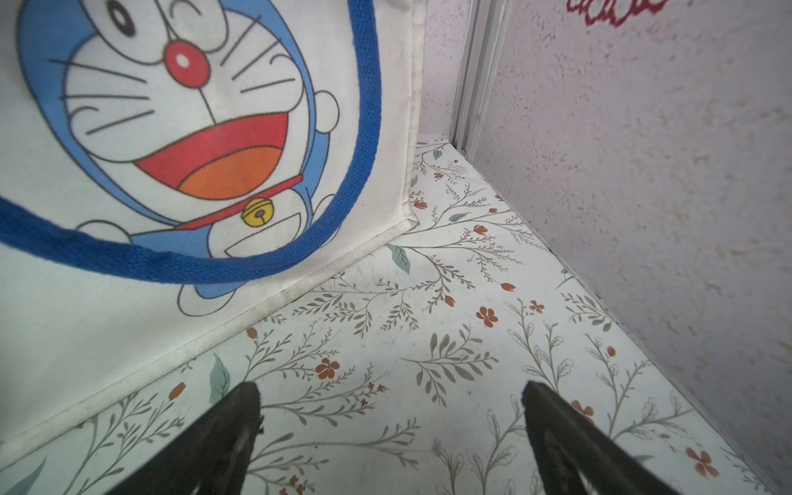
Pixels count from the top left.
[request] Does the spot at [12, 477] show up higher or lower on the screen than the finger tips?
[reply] lower
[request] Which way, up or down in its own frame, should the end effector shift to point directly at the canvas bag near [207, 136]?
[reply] up
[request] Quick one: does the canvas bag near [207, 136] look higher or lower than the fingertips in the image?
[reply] higher
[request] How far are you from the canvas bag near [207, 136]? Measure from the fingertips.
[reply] 14.4 centimeters
